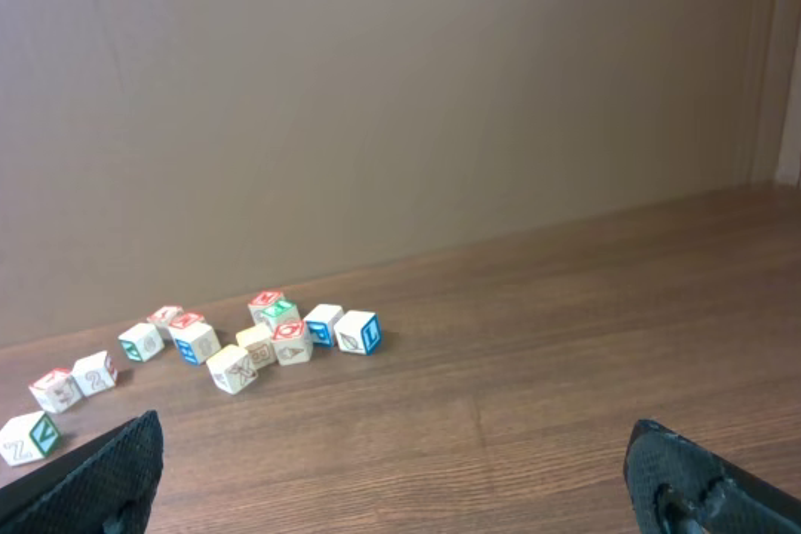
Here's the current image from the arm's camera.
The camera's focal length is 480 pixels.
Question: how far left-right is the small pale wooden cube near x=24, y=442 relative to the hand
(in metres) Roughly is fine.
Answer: Left: 0.31 metres

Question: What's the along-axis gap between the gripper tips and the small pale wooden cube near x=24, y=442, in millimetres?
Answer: Roughly 226 millimetres

